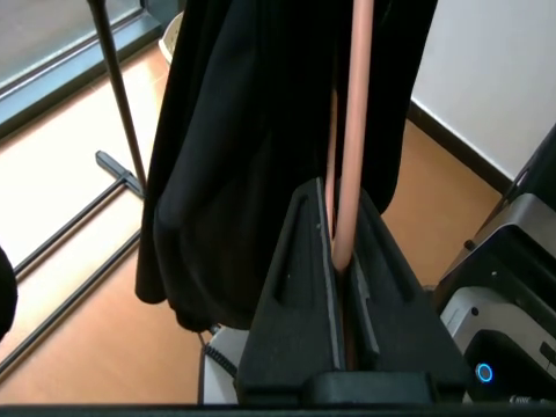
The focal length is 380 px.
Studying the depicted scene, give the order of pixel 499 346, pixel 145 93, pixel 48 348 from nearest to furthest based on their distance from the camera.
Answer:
1. pixel 499 346
2. pixel 48 348
3. pixel 145 93

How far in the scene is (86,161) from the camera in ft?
4.134

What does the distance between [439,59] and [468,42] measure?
0.139m

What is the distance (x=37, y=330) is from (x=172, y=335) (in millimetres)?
341

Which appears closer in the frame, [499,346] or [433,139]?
[499,346]

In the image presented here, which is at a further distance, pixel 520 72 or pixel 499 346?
pixel 520 72

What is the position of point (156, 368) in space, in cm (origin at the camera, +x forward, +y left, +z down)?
(106.4, 33.5, 44.7)

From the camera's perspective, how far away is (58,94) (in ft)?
4.313

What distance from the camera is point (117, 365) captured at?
1.049m

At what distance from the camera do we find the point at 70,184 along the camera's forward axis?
3.997 feet

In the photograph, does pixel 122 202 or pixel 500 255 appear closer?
pixel 500 255

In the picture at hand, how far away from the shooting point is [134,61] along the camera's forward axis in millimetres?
1481

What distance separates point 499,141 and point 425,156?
290mm

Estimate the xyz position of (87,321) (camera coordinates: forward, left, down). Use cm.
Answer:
(107.5, 52.8, 31.5)

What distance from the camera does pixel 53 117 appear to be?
1.300 metres

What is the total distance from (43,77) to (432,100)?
4.778ft

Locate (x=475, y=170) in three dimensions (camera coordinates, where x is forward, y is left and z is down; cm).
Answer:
(157.7, -86.0, -16.5)

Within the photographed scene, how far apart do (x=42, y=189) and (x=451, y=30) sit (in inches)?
57.97

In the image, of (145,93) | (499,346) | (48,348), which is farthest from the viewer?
(145,93)

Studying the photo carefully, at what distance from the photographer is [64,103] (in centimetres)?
132.8

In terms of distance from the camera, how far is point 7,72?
124.5 centimetres

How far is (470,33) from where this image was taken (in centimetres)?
125.4

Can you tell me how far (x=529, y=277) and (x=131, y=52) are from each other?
4.992 feet
